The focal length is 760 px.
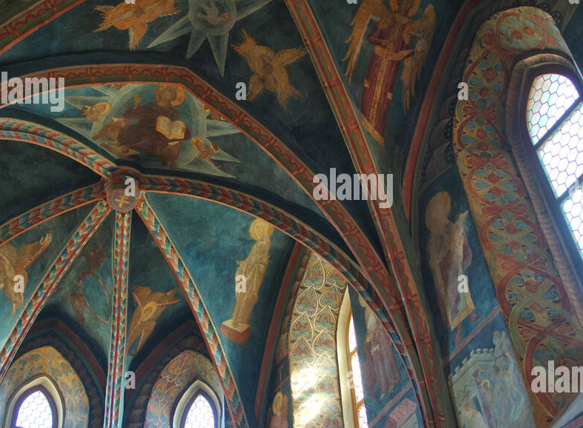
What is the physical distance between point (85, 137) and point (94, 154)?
35cm

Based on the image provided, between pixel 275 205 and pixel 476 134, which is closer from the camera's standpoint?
pixel 476 134

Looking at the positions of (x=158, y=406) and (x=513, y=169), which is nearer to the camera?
(x=513, y=169)

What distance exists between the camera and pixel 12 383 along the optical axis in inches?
617

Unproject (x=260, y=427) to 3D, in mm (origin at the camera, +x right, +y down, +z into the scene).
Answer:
(-584, 4021, 14400)

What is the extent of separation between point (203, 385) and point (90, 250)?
3.68 meters

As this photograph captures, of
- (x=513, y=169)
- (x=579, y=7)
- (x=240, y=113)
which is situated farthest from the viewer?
(x=240, y=113)

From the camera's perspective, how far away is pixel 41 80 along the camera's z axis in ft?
35.0

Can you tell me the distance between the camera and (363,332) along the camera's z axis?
41.4 feet

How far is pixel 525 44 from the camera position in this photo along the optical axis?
32.6ft

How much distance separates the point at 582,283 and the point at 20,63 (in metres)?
7.81

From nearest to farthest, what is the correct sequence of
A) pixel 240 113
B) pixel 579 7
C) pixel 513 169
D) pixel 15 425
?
pixel 579 7
pixel 513 169
pixel 240 113
pixel 15 425

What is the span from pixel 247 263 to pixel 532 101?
268 inches

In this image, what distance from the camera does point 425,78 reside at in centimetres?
1112

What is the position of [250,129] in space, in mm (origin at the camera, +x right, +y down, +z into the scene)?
(-621, -1298, 11792)

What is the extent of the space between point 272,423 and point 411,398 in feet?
13.9

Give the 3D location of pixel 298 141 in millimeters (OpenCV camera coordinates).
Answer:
(114, -1110, 11660)

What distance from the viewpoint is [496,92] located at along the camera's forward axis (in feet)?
34.4

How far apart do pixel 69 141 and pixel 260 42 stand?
11.5ft

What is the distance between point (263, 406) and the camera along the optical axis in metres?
14.6

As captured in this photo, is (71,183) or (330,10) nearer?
(330,10)

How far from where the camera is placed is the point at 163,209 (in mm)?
14333

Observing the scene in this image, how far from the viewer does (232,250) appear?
14.8 metres
